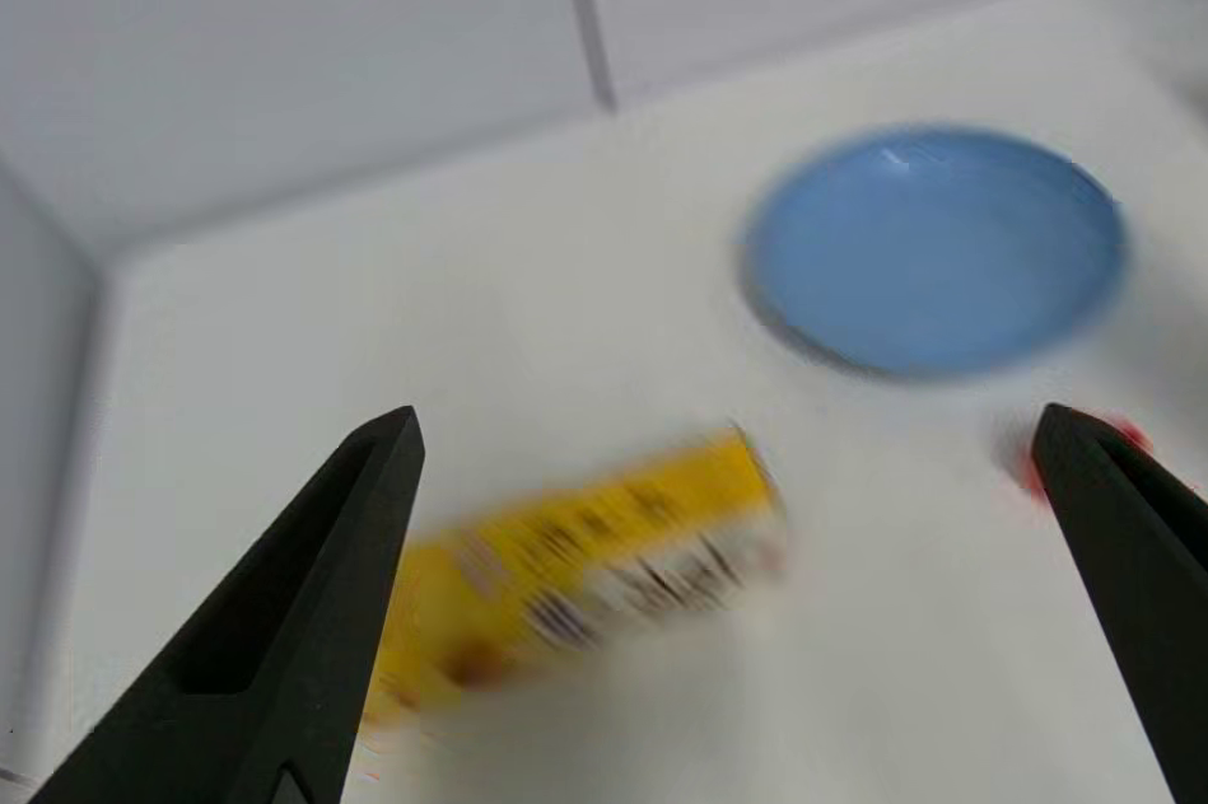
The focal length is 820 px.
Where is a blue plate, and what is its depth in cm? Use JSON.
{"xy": [938, 246], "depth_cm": 46.9}
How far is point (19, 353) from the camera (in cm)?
47.3
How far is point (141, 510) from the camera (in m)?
0.441
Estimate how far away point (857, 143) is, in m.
0.498
